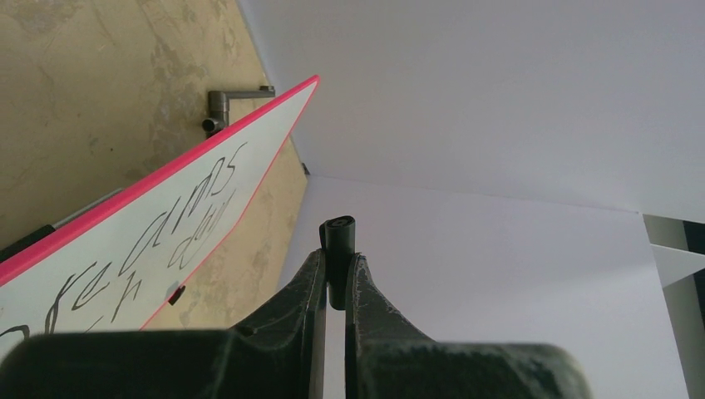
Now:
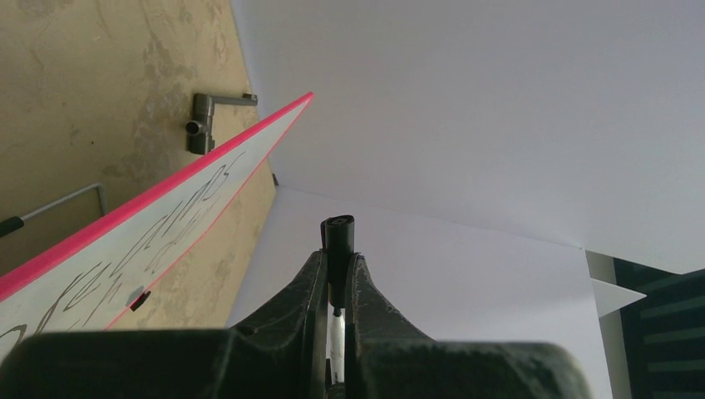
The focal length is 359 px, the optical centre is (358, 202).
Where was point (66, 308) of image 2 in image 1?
[75, 307]
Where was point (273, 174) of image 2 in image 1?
[303, 164]
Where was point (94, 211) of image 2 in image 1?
hidden
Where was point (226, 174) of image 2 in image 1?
[232, 167]
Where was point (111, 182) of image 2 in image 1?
hidden
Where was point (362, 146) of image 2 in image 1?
[386, 126]
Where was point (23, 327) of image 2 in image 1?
[24, 328]
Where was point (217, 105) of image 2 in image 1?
[232, 101]
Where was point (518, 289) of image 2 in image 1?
[566, 261]
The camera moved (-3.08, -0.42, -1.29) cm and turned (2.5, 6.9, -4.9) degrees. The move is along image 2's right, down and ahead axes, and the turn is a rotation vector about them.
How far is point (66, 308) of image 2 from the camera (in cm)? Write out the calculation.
Match in image 1: (75, 307)
Lens distortion: small
Without the rotation = (75, 307) rotated by (-2.5, -6.9, 4.9) degrees = (-18, 308)
Parallax in x = -18 - 66 = -84 px
Pixels from centre = -18 - 358 = -376 px
Depth = (focal length × move right - pixels from centre × move ahead) / parallax = (359 × (-3.08) - (-376) × (-1.29)) / (-84) = (-1105.72 - 485.04) / (-84) = -1590.76 / (-84) = 18.9 cm
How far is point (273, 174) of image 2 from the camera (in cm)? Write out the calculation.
Match in image 1: (303, 164)
Lens distortion: small
Without the rotation = (303, 164) rotated by (-2.5, -6.9, 4.9) degrees = (261, 172)
Parallax in x = 261 - 273 = -12 px
Pixels from centre = 261 - 358 = -97 px
Depth = (focal length × move right - pixels from centre × move ahead) / parallax = (359 × (-3.08) - (-97) × (-1.29)) / (-12) = (-1105.72 - 125.13) / (-12) = -1230.85 / (-12) = 102.6 cm
